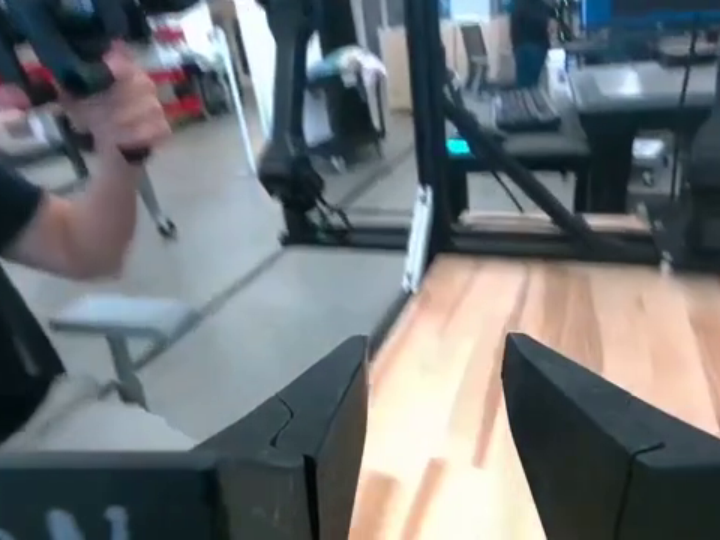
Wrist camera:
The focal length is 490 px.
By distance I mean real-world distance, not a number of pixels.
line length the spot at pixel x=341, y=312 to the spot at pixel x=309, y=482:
2.202m
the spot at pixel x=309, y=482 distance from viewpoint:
0.060m
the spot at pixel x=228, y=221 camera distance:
3.591m
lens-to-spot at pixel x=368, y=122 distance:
3.939m
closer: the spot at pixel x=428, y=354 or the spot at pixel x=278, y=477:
the spot at pixel x=278, y=477
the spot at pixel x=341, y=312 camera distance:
2.254m
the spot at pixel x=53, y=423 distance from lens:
0.757m
